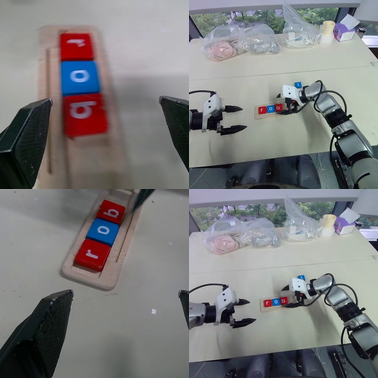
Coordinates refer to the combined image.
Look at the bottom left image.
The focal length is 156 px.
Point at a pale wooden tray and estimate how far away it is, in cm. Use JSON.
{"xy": [104, 280], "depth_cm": 16.1}
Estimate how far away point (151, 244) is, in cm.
19.0
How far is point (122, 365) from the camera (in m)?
0.13
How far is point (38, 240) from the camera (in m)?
0.17
